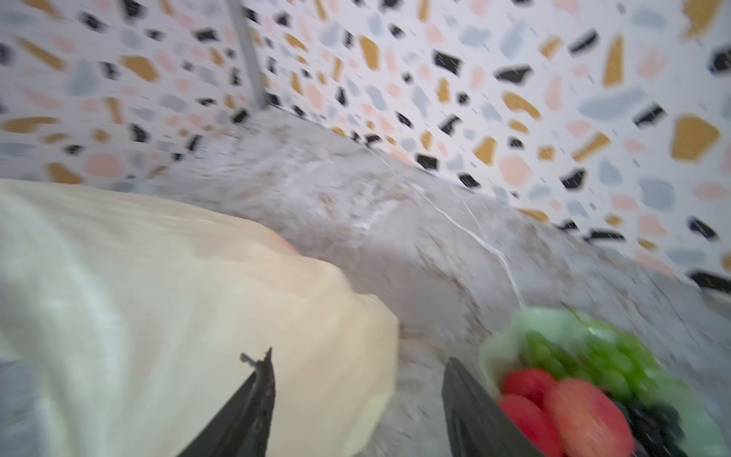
- closest between the pale green dish at [510, 339] and the surface at [445, 121]: the pale green dish at [510, 339]
- closest between the surface at [551, 160] and the surface at [300, 178]: the surface at [551, 160]
- closest between the surface at [437, 190] and the surface at [437, 278]: the surface at [437, 278]
- the surface at [390, 35] range from camera: 0.47 m
- the surface at [617, 261] depth from viewpoint: 0.44 m
